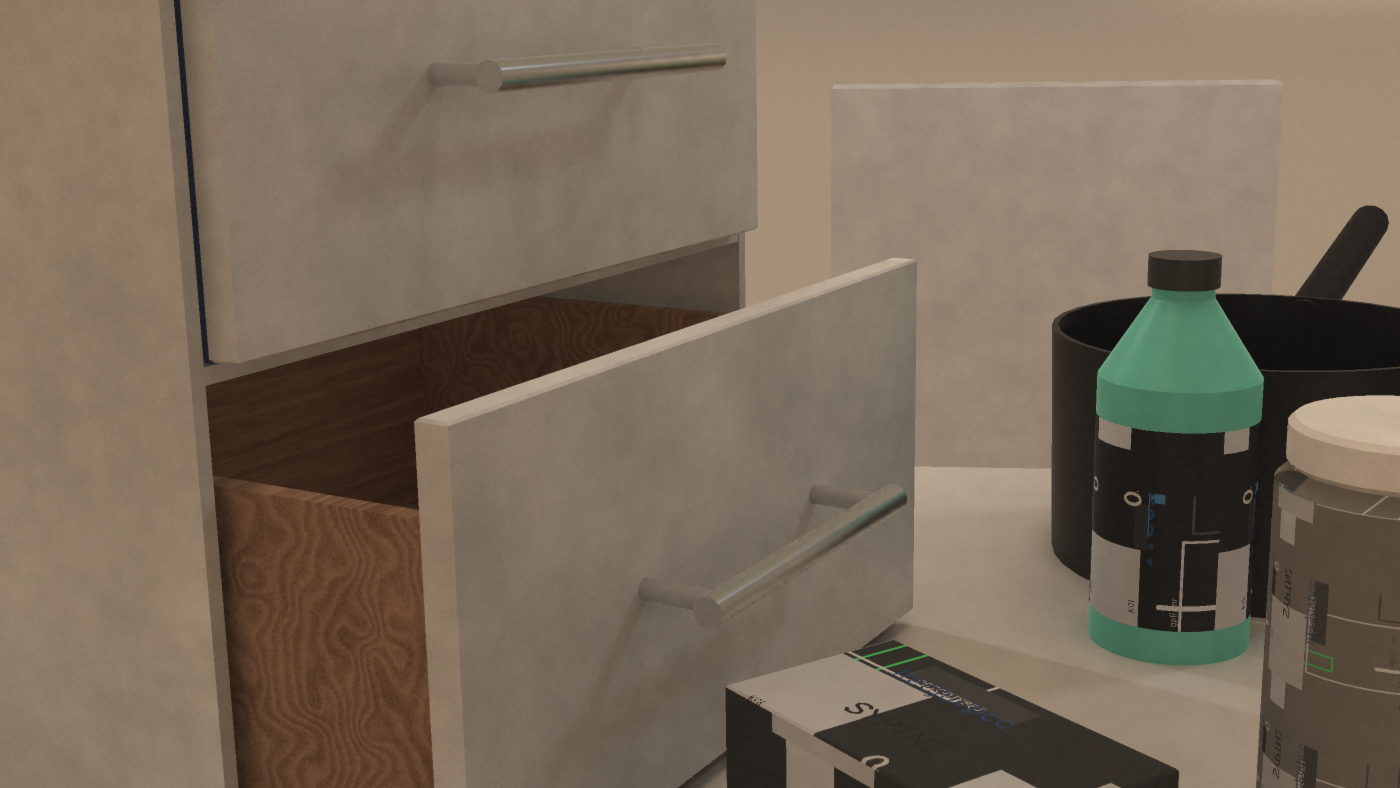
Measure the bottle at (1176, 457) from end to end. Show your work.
True size ≈ 17.5 cm
Opposite edges: (1168, 664), (1185, 250)
Size in the image = sqrt((1185 - 1168)^2 + (664 - 250)^2) = 414 px
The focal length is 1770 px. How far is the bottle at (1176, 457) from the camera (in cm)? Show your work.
Depth = focal length * true size / size in the image = 1770 * 17.5 / 414 = 74.8 cm
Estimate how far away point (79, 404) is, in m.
0.553
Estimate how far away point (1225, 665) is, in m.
0.747
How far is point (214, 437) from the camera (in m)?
0.784
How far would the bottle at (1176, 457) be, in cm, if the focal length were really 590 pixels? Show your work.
Depth = focal length * true size / size in the image = 590 * 17.5 / 414 = 24.9 cm
